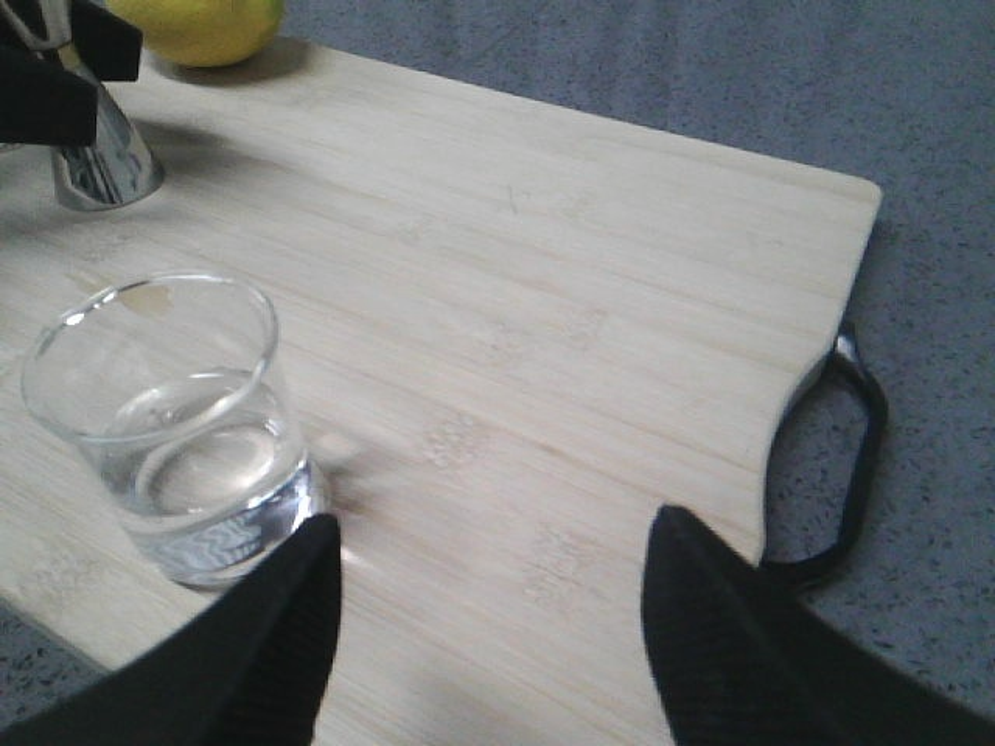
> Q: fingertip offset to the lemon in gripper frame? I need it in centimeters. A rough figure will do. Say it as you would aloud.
Thirteen centimetres left, nine centimetres up, twenty-seven centimetres forward.
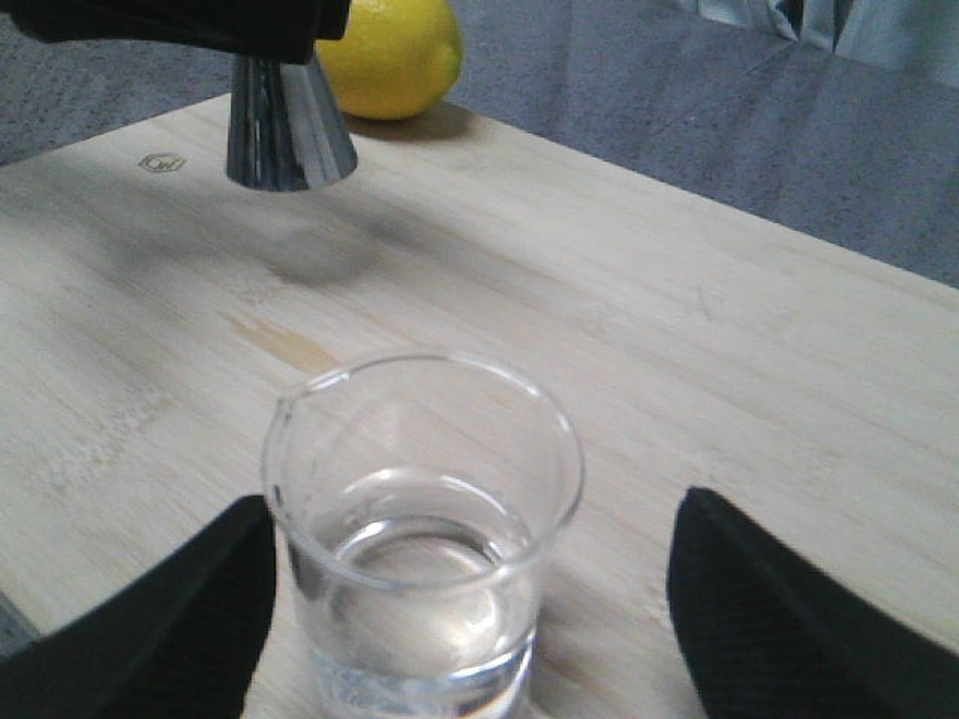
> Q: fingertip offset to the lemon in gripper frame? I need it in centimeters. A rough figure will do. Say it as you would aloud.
Four centimetres left, seven centimetres up, twenty-three centimetres forward.
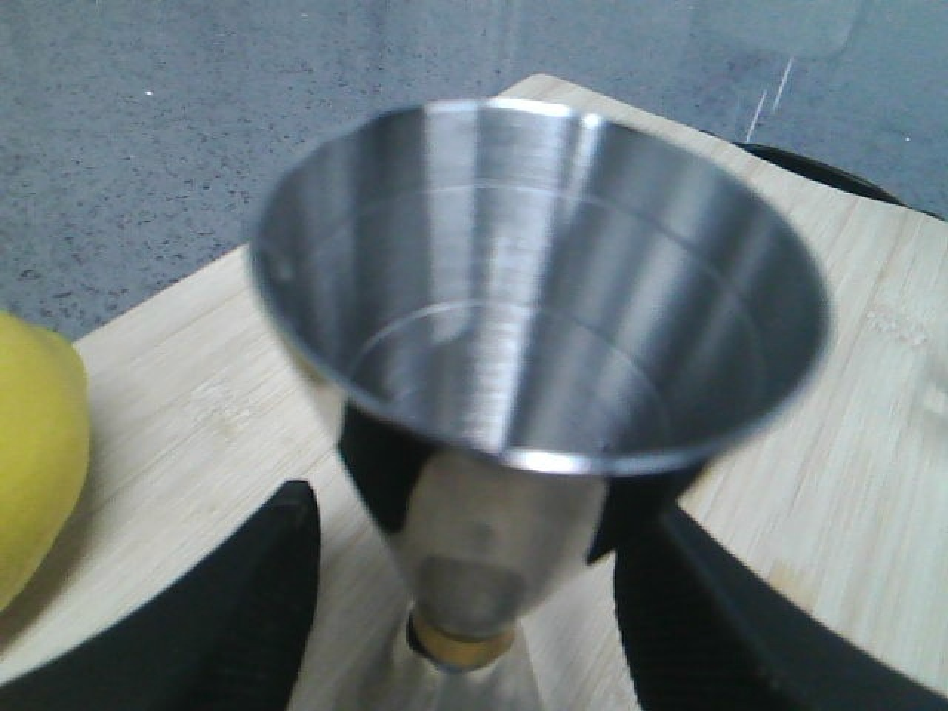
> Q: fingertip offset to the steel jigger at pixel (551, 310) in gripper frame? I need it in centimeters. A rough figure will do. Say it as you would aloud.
One centimetre right, four centimetres up, one centimetre back.
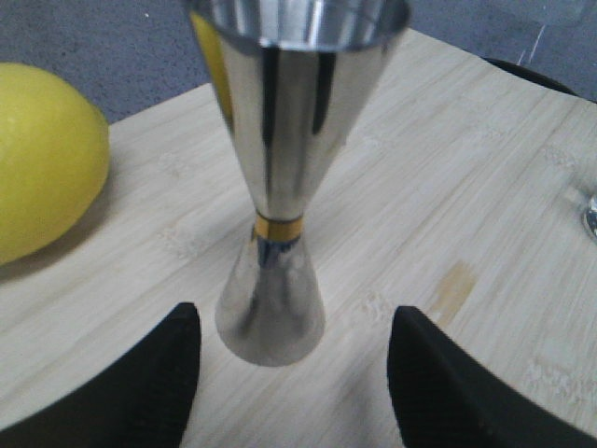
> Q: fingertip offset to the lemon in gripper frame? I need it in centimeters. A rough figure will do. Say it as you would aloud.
Eight centimetres left, three centimetres up, six centimetres forward.
